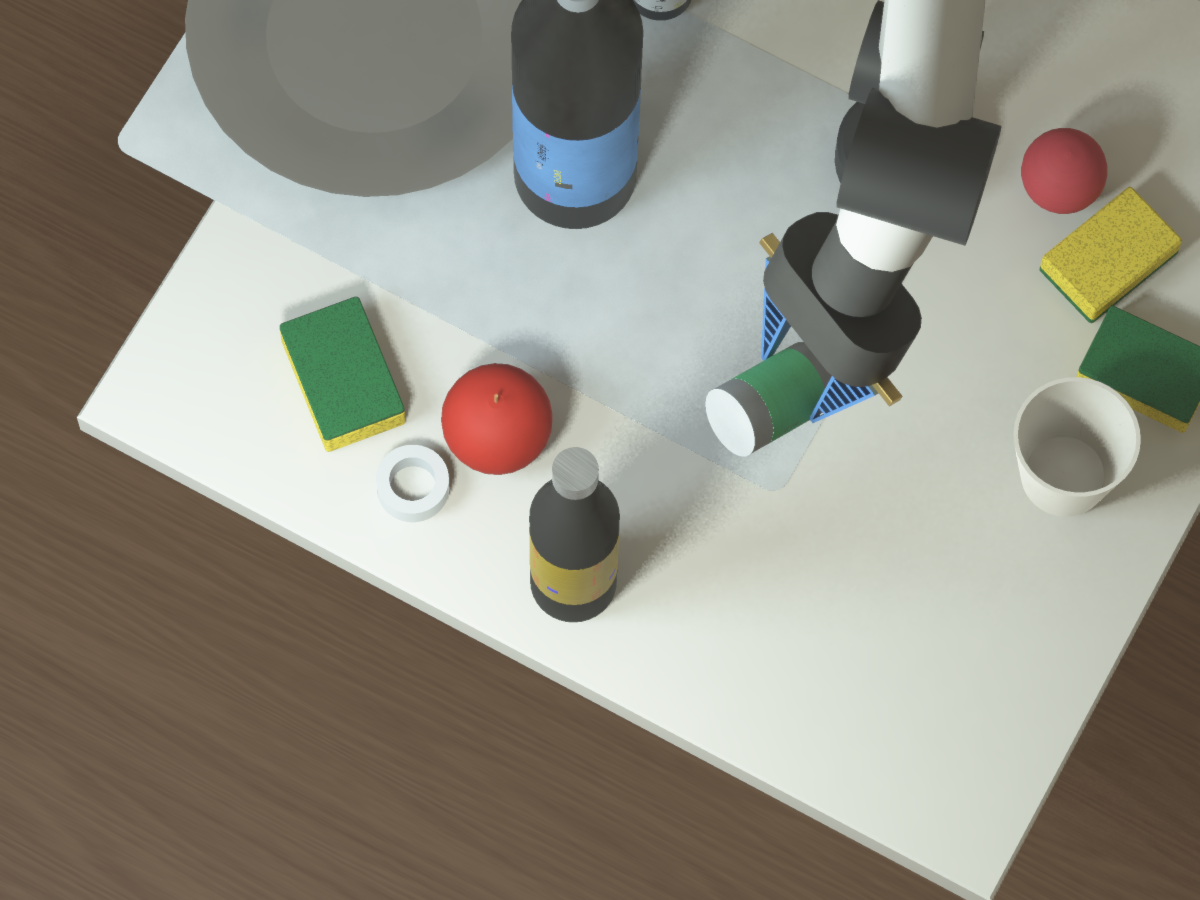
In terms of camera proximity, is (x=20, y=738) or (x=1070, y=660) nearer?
(x=1070, y=660)

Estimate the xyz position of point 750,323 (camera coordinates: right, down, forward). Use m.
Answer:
(0.106, -0.089, 3.093)

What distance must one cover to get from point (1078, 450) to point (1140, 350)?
82mm

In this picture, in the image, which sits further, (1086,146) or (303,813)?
(303,813)

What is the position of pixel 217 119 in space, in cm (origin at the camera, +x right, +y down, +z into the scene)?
(-27.2, -23.5, 311.9)

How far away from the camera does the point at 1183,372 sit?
120.33 inches

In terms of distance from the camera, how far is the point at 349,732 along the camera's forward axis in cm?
375.5

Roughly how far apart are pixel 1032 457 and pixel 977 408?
5.3cm

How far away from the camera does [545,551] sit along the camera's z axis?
2.89 m

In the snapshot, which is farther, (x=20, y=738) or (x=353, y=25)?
(x=20, y=738)

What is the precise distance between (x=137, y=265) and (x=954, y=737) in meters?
1.17

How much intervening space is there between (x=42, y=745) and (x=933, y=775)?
1040 millimetres

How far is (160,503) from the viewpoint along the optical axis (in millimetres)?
3823

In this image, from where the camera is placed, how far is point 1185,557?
12.523 ft

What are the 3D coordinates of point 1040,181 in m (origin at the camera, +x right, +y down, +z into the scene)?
(0.310, -0.189, 3.080)

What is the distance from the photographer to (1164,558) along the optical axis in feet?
9.97

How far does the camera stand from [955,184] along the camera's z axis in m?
2.42

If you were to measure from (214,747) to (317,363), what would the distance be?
78.0 cm

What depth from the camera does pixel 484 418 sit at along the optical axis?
2.99 metres

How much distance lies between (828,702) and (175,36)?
1243mm

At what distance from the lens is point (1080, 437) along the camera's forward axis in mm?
3059
